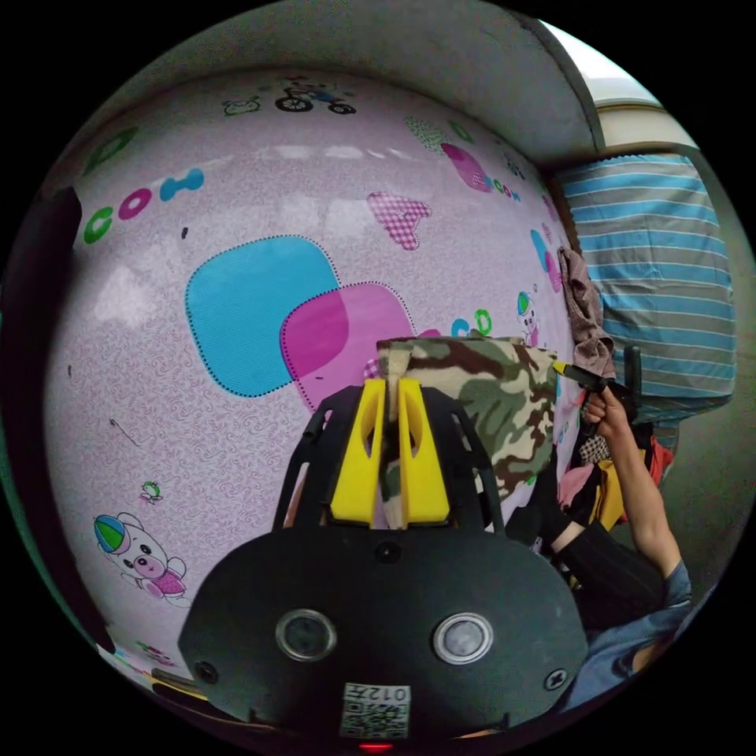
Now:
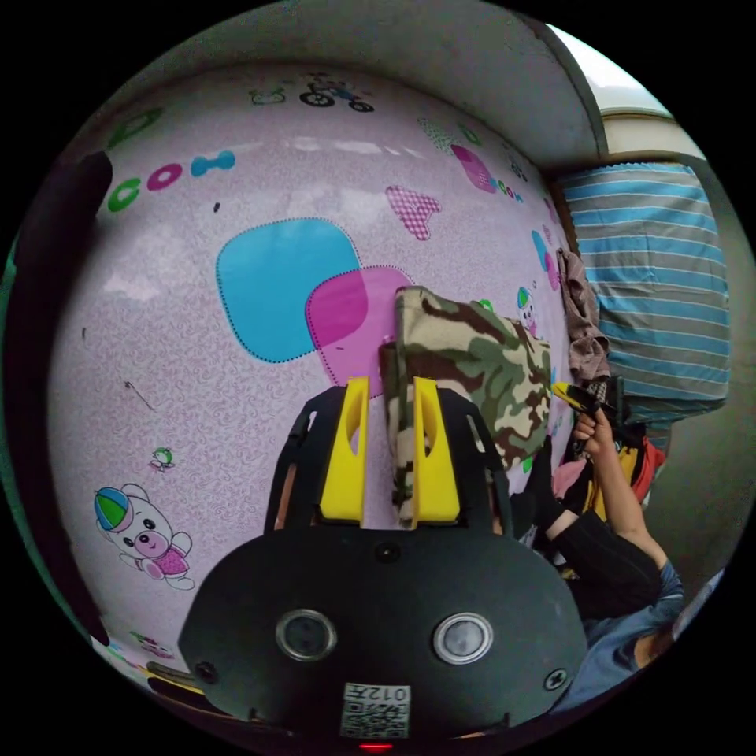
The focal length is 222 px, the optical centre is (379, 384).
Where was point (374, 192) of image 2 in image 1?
[354, 201]
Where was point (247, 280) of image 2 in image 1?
[217, 311]
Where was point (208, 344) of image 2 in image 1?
[182, 381]
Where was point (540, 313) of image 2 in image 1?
[542, 317]
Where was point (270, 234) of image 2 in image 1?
[240, 258]
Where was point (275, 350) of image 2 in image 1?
[249, 383]
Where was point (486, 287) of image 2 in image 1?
[483, 296]
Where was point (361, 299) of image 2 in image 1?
[341, 322]
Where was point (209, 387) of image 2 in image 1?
[187, 424]
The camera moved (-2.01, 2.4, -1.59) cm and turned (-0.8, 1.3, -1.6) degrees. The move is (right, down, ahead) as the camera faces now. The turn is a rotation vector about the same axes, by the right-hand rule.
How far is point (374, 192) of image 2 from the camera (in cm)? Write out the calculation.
Match in image 1: (354, 201)
Lens distortion: too large to triangulate
Estimated depth ≈ 21.0 cm
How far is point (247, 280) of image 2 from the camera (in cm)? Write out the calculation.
Match in image 1: (217, 311)
Lens distortion: too large to triangulate
Estimated depth ≈ 16.0 cm
